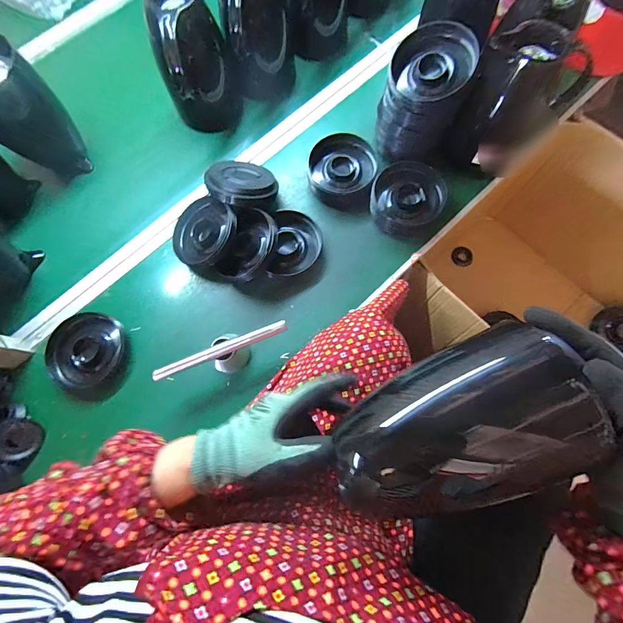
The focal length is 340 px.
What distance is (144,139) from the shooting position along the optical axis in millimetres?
663

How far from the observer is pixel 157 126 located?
67.7cm

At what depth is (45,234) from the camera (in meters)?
0.636

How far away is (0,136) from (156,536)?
0.689 meters

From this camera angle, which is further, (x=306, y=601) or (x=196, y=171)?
(x=196, y=171)

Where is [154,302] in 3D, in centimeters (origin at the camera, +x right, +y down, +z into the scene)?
(-27.0, -1.6, 58.1)

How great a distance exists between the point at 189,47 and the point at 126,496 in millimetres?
649

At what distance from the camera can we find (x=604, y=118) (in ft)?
4.986

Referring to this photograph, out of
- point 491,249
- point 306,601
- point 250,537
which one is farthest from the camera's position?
point 491,249

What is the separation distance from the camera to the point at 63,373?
21.06 inches

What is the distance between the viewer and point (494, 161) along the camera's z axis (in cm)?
57.7

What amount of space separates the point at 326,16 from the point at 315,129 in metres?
0.213

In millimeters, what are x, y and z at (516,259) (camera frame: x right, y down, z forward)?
(682, -172, 1123)

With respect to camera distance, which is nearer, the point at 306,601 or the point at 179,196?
the point at 306,601

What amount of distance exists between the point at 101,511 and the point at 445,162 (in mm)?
679

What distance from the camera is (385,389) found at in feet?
1.005

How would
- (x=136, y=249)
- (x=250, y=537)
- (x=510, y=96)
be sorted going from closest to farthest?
(x=250, y=537)
(x=510, y=96)
(x=136, y=249)

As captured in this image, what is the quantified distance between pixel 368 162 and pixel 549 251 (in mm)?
772

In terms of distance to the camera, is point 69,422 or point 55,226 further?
point 55,226

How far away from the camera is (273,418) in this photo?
1.030 ft

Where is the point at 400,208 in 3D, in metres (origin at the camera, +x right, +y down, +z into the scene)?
(0.157, -0.180, 0.593)

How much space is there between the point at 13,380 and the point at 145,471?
16.89 inches

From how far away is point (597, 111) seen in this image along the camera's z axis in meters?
1.553
